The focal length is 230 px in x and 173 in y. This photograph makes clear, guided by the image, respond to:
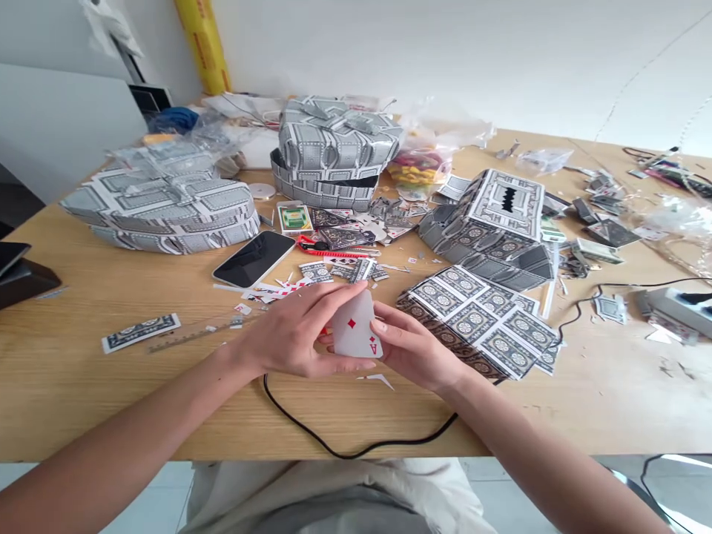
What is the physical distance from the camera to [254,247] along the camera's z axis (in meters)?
0.453

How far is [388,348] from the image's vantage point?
0.279m

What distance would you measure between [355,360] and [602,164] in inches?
52.06

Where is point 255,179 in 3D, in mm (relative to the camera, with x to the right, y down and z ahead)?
(-241, -278, 539)

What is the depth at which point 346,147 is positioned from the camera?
0.364 m

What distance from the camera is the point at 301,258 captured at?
40.9 cm

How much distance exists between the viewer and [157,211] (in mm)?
293

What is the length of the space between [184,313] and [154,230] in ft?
0.527

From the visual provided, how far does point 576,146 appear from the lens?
3.318ft

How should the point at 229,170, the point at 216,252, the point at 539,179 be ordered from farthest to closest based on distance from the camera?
the point at 539,179, the point at 229,170, the point at 216,252

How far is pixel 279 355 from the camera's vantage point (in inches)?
8.89

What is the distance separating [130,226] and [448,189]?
0.670 meters

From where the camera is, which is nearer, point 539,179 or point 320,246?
point 320,246

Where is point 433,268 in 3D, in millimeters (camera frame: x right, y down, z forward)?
(147, 3, 453)

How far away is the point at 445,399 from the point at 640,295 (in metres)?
0.556

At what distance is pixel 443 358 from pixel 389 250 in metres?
0.285

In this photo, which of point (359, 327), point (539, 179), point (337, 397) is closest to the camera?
point (359, 327)

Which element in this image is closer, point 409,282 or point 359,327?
point 359,327

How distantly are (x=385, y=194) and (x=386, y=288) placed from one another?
13.57 inches

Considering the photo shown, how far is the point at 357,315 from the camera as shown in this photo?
0.813ft

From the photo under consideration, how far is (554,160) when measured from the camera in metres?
0.759

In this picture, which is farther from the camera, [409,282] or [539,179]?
[539,179]

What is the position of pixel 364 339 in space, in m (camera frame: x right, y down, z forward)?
(0.008, 0.100, 0.243)
